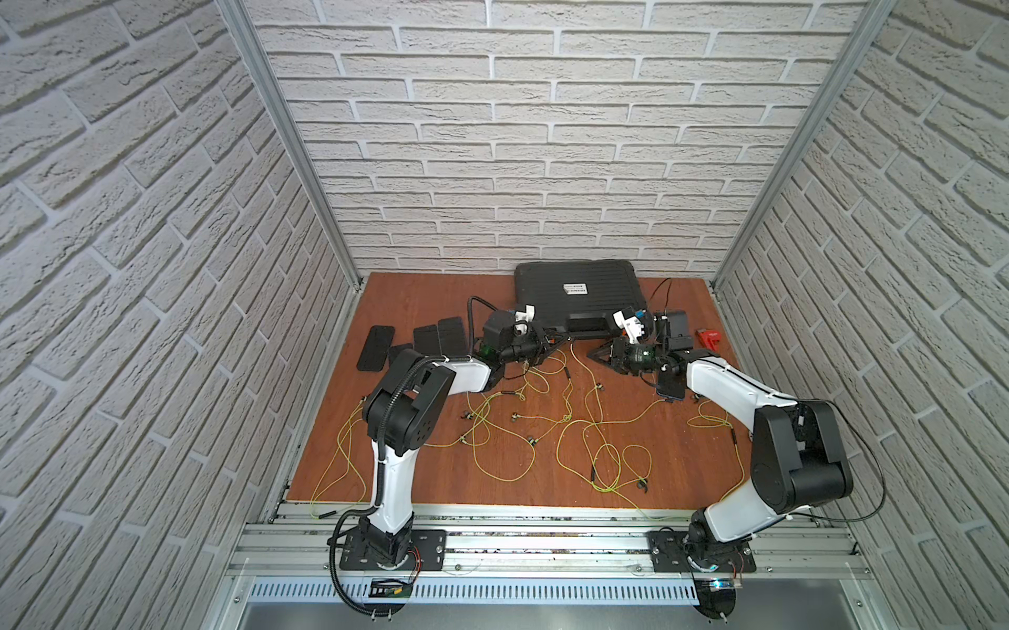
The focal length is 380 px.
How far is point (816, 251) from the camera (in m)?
0.862
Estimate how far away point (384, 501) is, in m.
0.607
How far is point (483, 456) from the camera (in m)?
0.882
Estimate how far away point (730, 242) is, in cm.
116.0
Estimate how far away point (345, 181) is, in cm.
100.6
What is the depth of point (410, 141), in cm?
92.3
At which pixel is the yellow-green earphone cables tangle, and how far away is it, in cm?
(562, 401), 96.8 cm
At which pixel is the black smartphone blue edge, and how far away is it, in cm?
(673, 379), 71.0 cm
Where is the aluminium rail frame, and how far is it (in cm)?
(516, 538), 78.7 cm
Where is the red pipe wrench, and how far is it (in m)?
(710, 337), 1.090 m
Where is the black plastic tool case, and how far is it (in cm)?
(570, 296), 110.5 cm
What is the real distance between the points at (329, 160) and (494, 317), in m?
0.609
